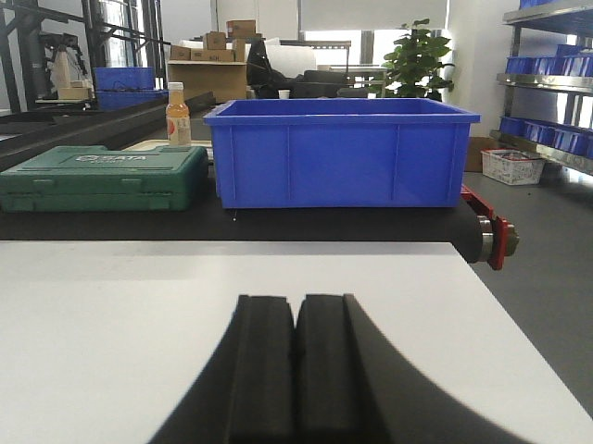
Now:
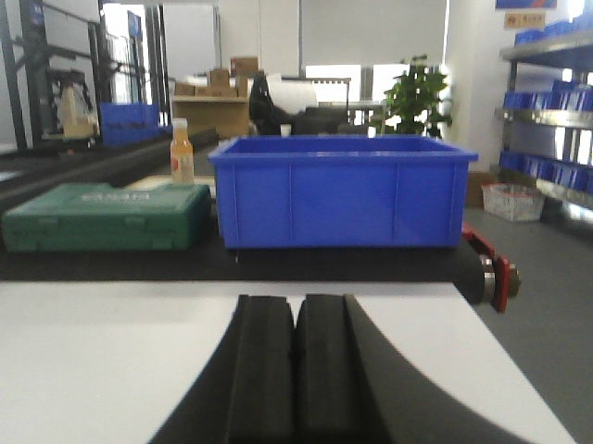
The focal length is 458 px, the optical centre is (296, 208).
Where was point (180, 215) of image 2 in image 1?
[177, 176]
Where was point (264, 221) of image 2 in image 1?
[262, 182]
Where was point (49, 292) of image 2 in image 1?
[47, 252]
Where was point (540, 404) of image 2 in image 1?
[535, 356]
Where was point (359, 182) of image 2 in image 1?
[358, 142]
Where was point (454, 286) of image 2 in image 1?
[452, 245]
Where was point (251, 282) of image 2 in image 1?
[250, 242]
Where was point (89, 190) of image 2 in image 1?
[84, 152]
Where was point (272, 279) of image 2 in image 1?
[270, 240]
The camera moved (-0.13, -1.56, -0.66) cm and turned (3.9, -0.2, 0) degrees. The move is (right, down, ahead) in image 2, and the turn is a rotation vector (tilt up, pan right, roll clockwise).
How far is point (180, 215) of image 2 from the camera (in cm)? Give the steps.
In image 1: (177, 176)
Lens distortion: small
Without the rotation = (177, 176) rotated by (-3.9, 0.2, 0) degrees = (179, 207)
Shift in y = 207 - 215 = -8 px, too small to triangulate
Depth by eye ~ 82.8 cm
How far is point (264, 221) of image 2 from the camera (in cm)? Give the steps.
In image 1: (262, 182)
Lens distortion: small
Without the rotation = (262, 182) rotated by (-3.9, 0.2, 0) degrees = (264, 213)
Shift in y = 213 - 221 = -8 px, too small to triangulate
Depth by eye ~ 82.7 cm
